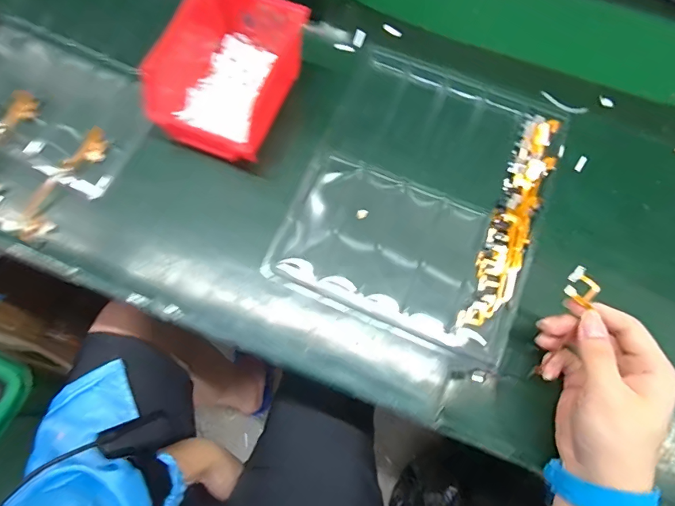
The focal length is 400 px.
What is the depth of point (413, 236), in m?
0.374
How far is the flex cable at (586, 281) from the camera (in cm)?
30.1
